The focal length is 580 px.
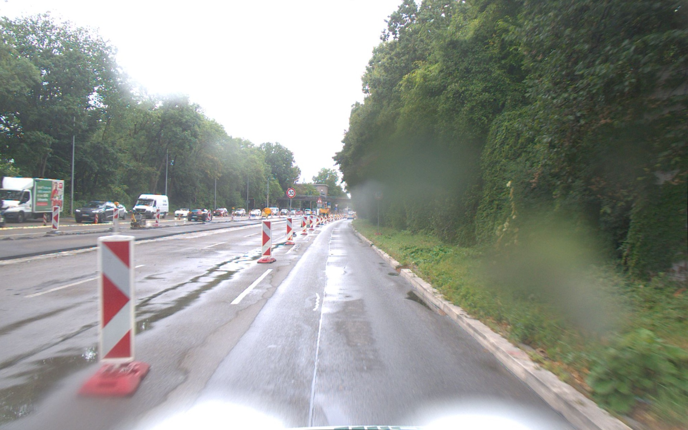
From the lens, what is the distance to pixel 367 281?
42.8ft

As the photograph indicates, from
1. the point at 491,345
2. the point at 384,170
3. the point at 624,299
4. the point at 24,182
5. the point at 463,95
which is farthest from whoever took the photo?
the point at 384,170

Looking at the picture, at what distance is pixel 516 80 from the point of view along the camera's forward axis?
21144 mm

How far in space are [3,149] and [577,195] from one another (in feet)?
148

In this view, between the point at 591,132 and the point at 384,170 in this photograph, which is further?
the point at 384,170

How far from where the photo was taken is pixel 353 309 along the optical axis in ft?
30.5

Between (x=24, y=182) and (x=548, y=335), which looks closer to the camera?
(x=548, y=335)

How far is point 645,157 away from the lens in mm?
12156

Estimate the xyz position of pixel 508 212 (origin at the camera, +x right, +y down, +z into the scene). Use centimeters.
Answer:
(457, 3, 1667)

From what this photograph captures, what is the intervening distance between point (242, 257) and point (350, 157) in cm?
3939

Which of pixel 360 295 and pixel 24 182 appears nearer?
pixel 360 295

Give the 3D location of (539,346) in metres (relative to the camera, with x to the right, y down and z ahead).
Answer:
(2.06, 1.40, 6.31)

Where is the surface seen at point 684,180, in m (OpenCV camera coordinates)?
(5.60, -0.50, 9.67)

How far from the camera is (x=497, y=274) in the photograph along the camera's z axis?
1134 cm

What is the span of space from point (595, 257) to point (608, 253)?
0.34 m

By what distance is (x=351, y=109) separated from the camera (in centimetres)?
5679

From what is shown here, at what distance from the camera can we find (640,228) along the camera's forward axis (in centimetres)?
1225

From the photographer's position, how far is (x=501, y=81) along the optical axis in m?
20.0

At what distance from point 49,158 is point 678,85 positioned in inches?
1760

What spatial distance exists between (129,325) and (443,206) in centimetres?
1943

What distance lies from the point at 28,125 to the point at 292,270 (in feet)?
132

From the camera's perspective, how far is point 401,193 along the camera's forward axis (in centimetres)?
4282

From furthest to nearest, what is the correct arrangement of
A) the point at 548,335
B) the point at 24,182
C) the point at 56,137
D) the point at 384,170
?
1. the point at 384,170
2. the point at 56,137
3. the point at 24,182
4. the point at 548,335
